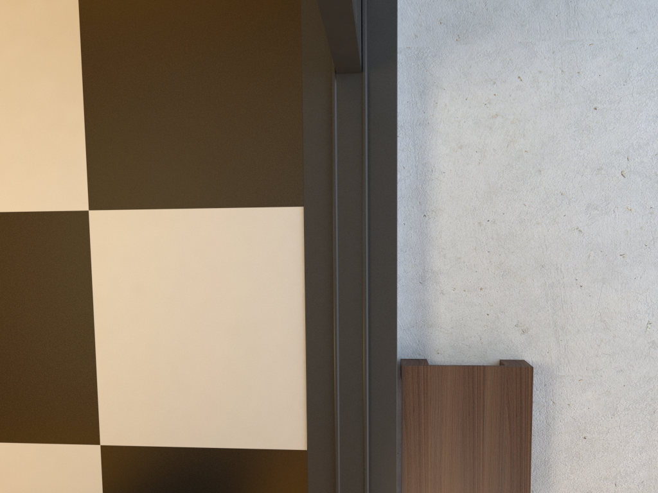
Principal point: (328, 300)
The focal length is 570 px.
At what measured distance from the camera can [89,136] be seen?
1535 millimetres

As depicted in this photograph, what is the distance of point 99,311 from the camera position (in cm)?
158

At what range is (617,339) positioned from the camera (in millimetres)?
1582

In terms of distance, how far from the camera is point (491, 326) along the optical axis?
1612mm

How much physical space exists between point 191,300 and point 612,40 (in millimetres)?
1327

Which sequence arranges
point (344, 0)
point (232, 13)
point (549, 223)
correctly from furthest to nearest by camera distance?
1. point (549, 223)
2. point (232, 13)
3. point (344, 0)

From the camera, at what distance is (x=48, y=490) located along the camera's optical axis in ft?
5.40

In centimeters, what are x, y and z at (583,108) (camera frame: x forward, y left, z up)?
(153, -69, 52)

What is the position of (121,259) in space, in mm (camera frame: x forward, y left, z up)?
(1559, 571, 113)

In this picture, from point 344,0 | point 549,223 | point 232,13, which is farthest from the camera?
point 549,223

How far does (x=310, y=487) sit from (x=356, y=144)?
36.7 inches

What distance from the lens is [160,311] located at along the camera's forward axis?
1563 mm

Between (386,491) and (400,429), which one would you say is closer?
(386,491)

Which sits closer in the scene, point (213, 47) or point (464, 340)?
point (213, 47)

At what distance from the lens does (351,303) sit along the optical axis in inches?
58.8

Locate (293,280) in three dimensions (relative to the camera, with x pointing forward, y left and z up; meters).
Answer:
(1.52, 0.10, 0.05)

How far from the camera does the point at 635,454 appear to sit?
1608 mm

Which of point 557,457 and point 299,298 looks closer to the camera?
point 299,298

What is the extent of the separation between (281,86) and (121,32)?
45 centimetres

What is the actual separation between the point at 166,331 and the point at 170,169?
1.45ft

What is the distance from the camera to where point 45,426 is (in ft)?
5.34

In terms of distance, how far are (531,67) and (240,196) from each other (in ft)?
2.82

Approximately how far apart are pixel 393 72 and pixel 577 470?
122cm
